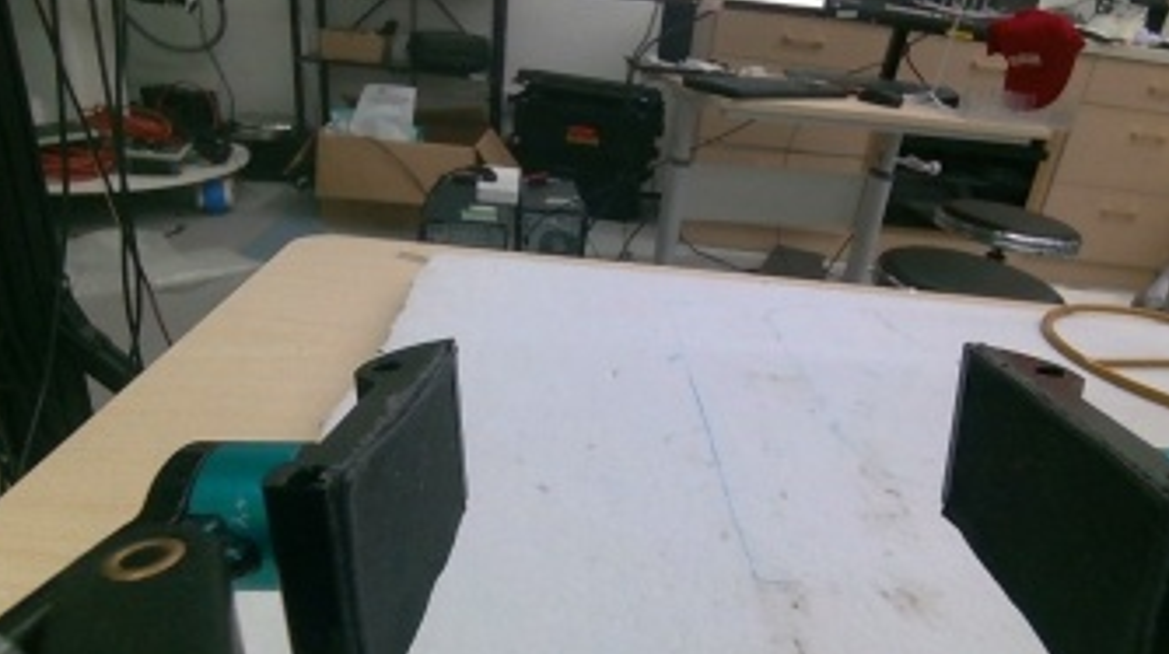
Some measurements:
Q1. The hat, length end to end?
A1. About 0.20 metres

